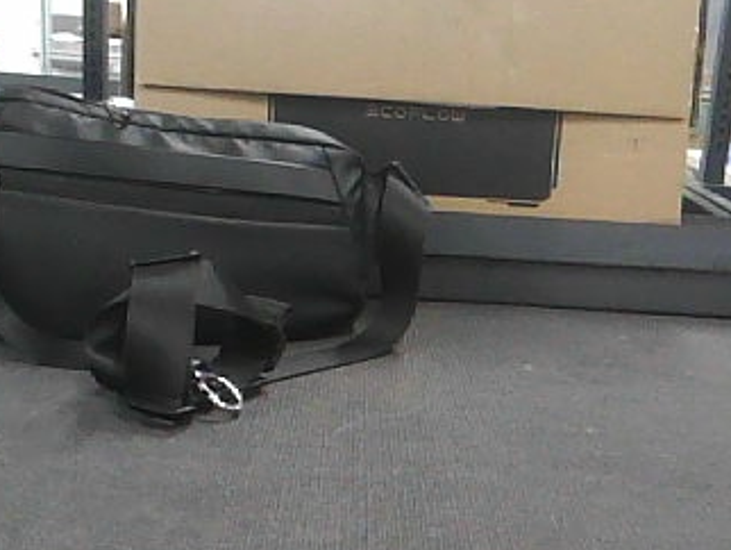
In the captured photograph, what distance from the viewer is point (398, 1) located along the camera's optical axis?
2.910 ft

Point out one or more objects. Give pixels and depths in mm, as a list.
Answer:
- black bag (173,237): 745 mm
- belt (162,328): 621 mm

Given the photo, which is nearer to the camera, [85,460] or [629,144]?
[85,460]

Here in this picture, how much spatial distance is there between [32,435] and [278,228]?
23.8 centimetres

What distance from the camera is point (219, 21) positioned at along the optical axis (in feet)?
2.906

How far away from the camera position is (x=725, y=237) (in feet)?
2.964

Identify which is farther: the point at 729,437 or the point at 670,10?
the point at 670,10

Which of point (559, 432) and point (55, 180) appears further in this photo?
point (55, 180)

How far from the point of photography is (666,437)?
64.6cm

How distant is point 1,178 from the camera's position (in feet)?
2.425

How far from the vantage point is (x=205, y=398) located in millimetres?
635

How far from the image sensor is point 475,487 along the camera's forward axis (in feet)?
1.833

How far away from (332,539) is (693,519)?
17.7cm

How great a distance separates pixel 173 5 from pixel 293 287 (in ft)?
0.866

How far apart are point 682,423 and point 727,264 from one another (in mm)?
271

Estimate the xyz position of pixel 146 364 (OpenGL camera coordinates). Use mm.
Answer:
(-121, -50, -615)

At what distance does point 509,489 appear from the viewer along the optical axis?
0.558 m

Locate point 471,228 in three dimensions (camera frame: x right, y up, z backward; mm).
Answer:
(84, 37, -893)
